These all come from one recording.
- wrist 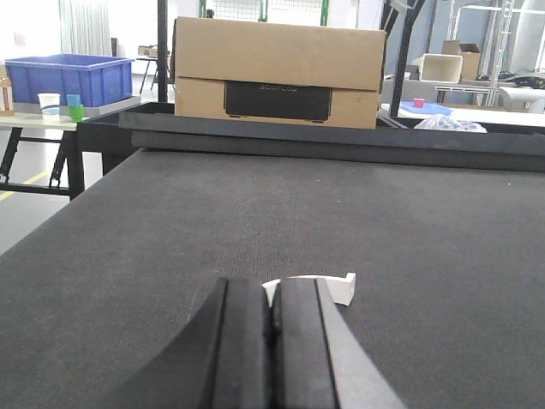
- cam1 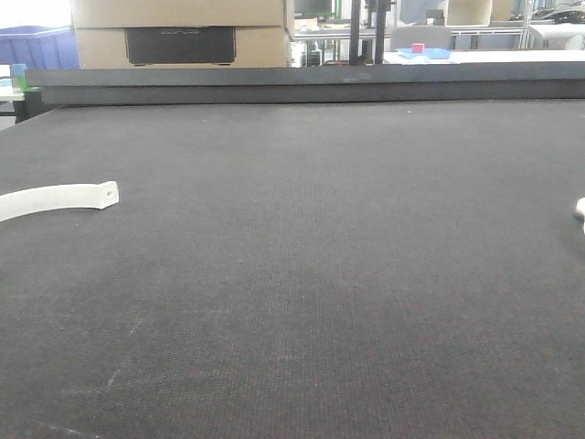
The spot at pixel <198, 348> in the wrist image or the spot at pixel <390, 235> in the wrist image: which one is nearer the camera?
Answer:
The spot at pixel <198, 348> in the wrist image.
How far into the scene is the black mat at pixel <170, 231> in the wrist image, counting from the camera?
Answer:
56.0 centimetres.
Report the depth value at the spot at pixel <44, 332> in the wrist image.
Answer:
35.8 centimetres.
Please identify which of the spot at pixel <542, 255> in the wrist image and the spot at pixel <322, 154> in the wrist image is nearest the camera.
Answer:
The spot at pixel <542, 255> in the wrist image.
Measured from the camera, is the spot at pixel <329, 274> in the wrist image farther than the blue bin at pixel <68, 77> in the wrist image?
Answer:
Nope.
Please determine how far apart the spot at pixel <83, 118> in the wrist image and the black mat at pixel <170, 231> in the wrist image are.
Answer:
113.0 centimetres.
